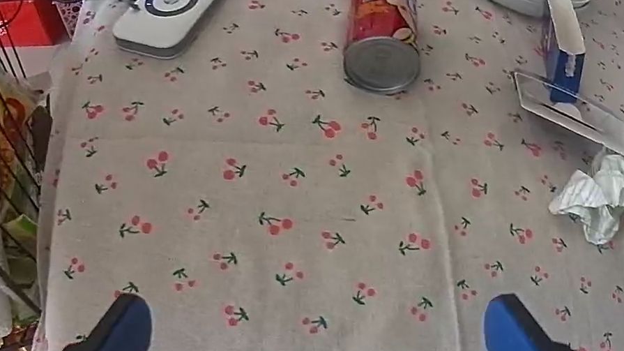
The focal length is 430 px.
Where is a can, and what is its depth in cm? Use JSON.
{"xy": [383, 31], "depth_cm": 25.3}
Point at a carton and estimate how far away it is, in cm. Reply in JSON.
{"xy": [565, 49], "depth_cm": 27.1}
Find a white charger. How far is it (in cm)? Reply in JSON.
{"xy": [171, 12], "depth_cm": 28.5}
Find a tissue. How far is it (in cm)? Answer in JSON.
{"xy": [600, 194], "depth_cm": 23.1}
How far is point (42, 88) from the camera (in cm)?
32.5
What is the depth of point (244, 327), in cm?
20.1
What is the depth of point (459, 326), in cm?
21.4
